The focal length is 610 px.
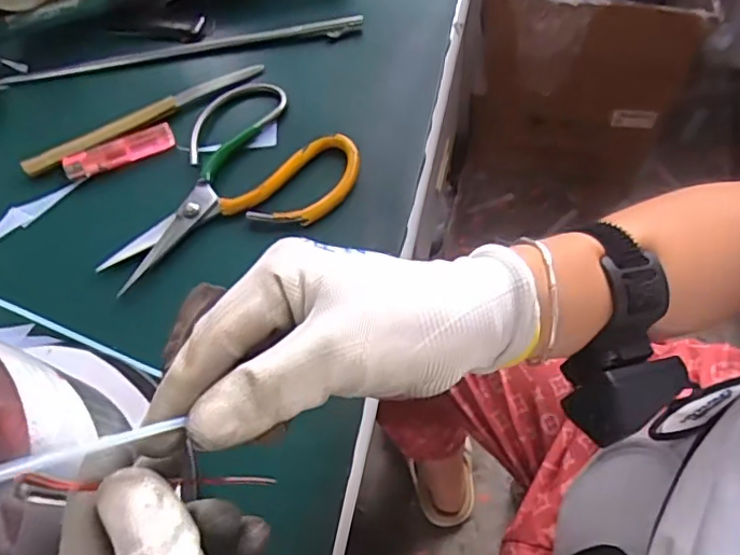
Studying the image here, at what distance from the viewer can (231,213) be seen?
42.3 centimetres

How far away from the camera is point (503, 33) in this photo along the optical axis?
98.3 centimetres

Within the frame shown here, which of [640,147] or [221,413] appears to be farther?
[640,147]

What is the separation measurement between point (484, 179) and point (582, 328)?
3.425ft

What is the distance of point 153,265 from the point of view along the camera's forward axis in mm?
419

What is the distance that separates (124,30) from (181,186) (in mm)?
179

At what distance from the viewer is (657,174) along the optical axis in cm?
128.5

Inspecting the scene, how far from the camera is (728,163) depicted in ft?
4.175

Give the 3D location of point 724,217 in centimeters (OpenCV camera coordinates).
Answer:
(18.7, -3.2, 30.9)

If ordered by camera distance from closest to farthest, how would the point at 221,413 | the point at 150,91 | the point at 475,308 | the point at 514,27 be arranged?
the point at 221,413
the point at 475,308
the point at 150,91
the point at 514,27

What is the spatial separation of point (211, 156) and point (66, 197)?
10.9cm

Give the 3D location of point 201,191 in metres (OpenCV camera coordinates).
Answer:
(-0.116, -0.060, 0.428)

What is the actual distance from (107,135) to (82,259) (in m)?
0.101

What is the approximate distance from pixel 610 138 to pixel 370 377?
1136 millimetres

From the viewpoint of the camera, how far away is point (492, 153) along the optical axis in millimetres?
1241

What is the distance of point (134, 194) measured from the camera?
17.34 inches

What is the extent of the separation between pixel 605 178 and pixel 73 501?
49.58 inches

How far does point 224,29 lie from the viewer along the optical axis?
1.675 feet

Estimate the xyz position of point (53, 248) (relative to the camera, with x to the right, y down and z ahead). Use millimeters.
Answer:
(-217, -20, 430)

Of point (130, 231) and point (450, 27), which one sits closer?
point (130, 231)

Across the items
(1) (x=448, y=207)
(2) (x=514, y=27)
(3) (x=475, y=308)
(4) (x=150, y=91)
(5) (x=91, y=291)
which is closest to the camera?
(3) (x=475, y=308)

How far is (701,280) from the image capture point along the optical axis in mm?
305

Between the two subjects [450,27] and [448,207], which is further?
[448,207]
